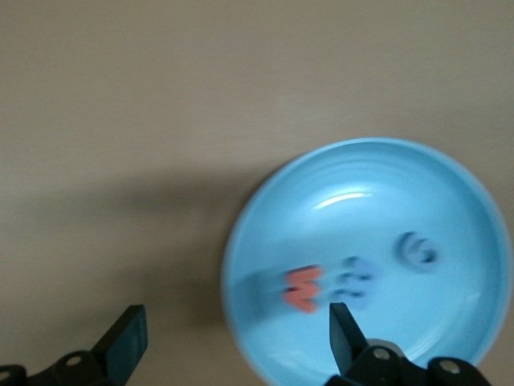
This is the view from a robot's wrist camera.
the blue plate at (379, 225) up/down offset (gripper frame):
2.9 cm up
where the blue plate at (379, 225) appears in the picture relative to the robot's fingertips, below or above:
above
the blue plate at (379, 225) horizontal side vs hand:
right
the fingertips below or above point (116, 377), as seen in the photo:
above
